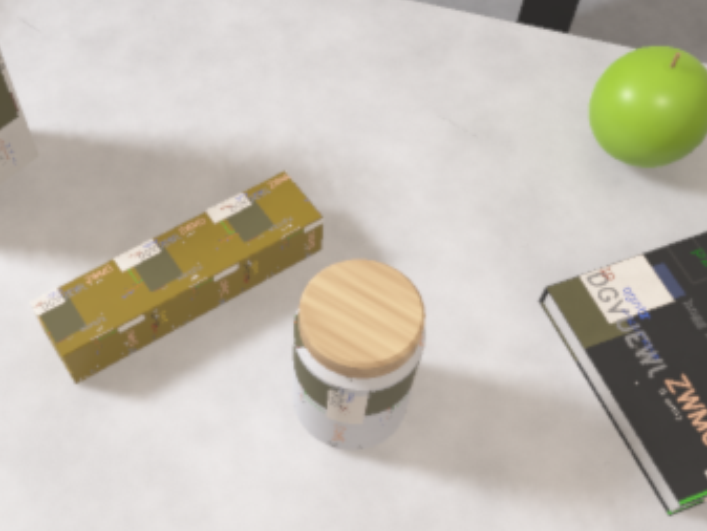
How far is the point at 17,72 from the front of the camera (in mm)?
642

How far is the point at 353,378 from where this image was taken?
429mm

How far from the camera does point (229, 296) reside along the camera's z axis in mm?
545

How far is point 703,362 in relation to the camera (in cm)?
52.7

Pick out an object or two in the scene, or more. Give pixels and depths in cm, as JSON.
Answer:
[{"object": "jar", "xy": [357, 353], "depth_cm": 41.8}, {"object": "box", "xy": [179, 275], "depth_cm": 51.5}]

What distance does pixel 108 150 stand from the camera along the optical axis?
0.608 meters

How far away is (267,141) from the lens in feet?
2.034

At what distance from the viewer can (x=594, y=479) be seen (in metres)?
0.502

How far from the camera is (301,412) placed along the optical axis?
0.490 metres
